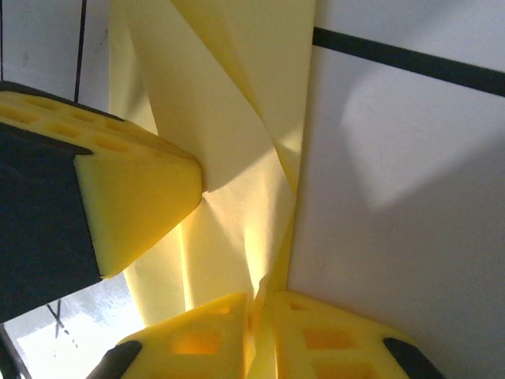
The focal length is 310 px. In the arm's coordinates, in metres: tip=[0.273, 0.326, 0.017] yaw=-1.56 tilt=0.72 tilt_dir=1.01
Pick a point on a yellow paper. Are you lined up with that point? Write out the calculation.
Yellow paper: at (219, 66)
Going straight down, the gripper lands at: (259, 307)
Gap right in the image ≈ -0.014 m
Gap up in the image ≈ 0.072 m
Image right, in the arm's axes = (cos(yaw), sin(yaw)) = (cos(-1.56), sin(-1.56)) = (0.011, -1.000)
Image up, in the arm's axes = (-sin(yaw), cos(yaw)) = (1.000, 0.011)
Move = gap right * image right + gap up * image up = -0.014 * (0.011, -1.000) + 0.072 * (1.000, 0.011) = (0.072, 0.015) m
New position = tip + move = (0.273, 0.326) + (0.072, 0.015) = (0.345, 0.341) m
Length of the move = sqrt(0.072^2 + 0.015^2) = 0.074 m
Lined up (within 0.02 m)? 0.074 >= 0.02, so no
